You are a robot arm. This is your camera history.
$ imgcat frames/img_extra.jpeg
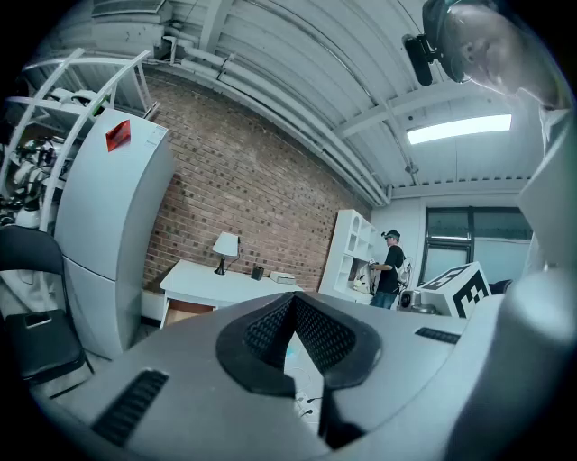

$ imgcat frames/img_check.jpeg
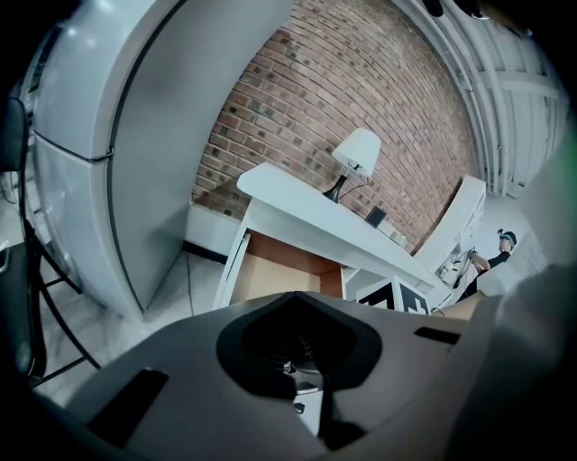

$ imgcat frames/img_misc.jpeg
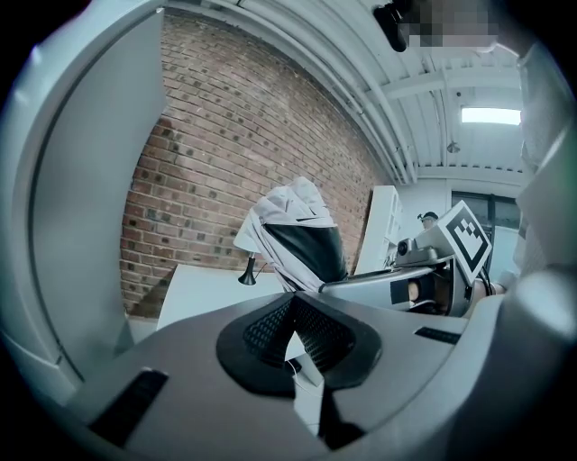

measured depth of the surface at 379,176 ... 181.5 centimeters
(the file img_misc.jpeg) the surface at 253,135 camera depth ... 70.8 centimeters
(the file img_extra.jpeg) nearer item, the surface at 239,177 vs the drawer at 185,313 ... The drawer at 185,313
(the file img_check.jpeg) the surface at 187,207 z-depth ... 63.6 centimeters
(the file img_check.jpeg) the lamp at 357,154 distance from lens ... 48.7 centimeters
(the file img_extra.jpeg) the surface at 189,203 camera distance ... 103.0 centimeters
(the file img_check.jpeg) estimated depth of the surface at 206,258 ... 82.9 centimeters
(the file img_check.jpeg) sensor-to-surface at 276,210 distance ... 22.4 centimeters
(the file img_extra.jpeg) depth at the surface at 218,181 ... 115.9 centimeters
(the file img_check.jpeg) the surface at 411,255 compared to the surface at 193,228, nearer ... The surface at 193,228
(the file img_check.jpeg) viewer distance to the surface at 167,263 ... 56.4 centimeters
